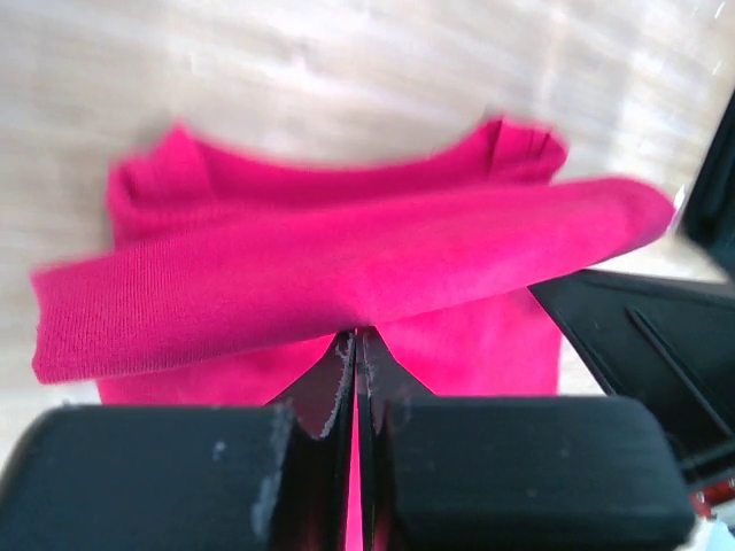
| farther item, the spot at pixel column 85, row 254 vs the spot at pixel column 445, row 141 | spot at pixel column 445, row 141 |
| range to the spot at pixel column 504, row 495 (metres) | 0.030 |
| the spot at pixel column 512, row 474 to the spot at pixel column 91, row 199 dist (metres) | 0.160 |
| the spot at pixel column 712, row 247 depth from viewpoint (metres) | 0.348 |
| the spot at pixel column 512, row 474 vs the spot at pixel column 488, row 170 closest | spot at pixel column 512, row 474 |
